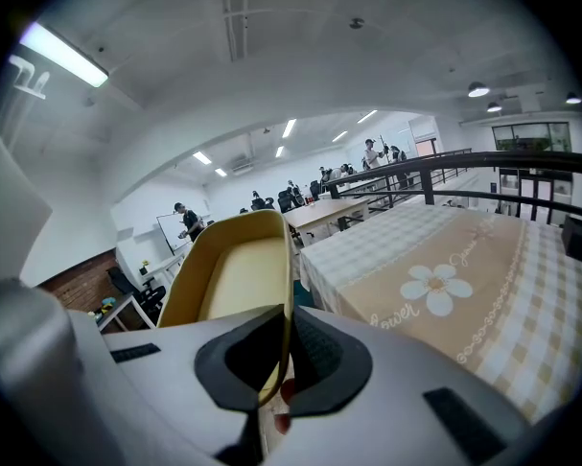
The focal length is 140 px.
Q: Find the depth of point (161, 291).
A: 1.823 m
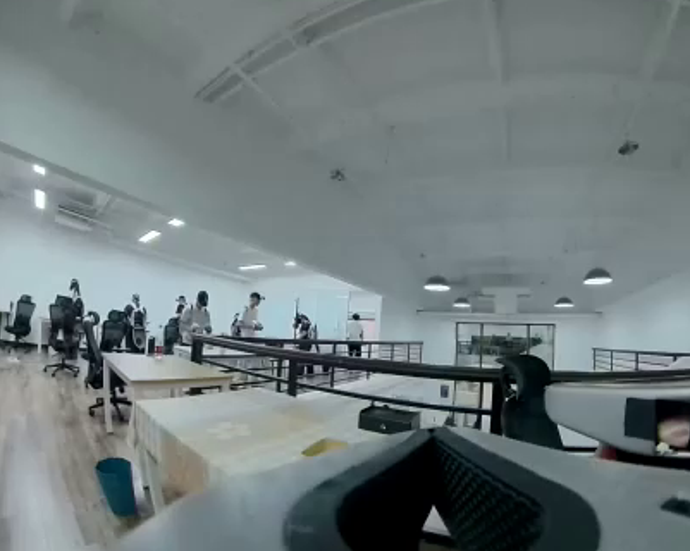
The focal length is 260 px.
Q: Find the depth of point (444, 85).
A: 2.284 m
